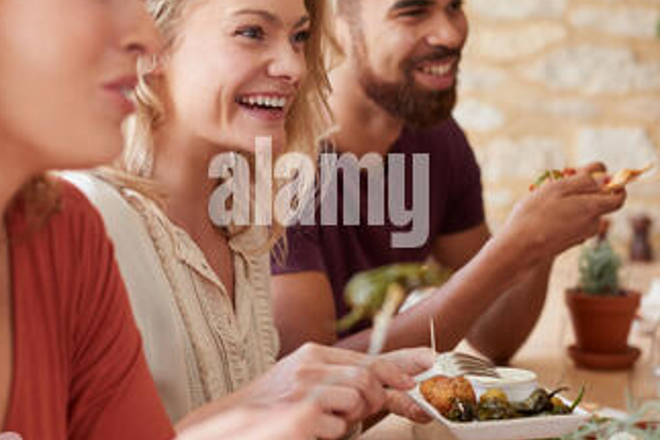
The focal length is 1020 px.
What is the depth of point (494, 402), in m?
0.959
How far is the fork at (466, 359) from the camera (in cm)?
103.8
